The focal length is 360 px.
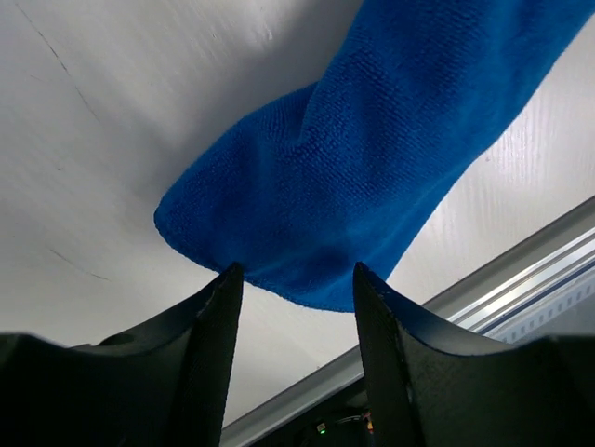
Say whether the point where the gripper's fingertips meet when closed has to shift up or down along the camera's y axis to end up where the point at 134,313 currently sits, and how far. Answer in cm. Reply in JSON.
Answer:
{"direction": "down", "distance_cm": 2.6}

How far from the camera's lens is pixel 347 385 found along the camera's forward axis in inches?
12.33

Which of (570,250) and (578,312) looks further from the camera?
(578,312)

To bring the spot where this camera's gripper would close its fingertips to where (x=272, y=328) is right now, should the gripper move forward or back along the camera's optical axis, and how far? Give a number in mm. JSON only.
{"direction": "forward", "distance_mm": 76}

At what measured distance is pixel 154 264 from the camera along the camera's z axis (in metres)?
0.163

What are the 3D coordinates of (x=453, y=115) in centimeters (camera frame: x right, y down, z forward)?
(5.0, -3.7, 11.8)

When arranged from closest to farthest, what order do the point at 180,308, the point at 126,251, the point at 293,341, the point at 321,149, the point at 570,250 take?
the point at 180,308 < the point at 321,149 < the point at 126,251 < the point at 293,341 < the point at 570,250

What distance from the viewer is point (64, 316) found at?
0.535ft

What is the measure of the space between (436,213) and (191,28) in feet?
0.537

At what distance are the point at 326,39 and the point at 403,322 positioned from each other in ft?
0.334

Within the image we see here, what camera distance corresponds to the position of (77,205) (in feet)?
0.437

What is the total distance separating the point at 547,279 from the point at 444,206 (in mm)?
197

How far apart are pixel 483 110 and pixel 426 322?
0.269ft

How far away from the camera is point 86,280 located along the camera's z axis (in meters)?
0.155

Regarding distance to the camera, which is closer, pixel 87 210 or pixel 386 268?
pixel 87 210

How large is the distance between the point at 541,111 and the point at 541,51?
0.081m

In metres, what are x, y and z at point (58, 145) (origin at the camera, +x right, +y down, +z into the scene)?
(-0.083, -0.027, 0.118)

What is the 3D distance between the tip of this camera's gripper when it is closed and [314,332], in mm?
111

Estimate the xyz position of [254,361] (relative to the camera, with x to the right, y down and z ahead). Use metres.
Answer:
(-0.033, 0.093, 0.242)

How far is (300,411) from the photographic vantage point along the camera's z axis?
12.27 inches

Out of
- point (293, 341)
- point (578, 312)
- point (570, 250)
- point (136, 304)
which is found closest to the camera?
point (136, 304)

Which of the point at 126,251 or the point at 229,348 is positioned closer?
the point at 229,348

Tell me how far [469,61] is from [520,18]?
0.027 metres

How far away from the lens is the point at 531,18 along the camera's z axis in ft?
0.385

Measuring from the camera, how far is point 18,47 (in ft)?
0.326

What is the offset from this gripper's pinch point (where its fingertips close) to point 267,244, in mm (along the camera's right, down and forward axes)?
(-11, -11, -14)

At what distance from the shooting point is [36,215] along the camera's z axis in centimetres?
13.0
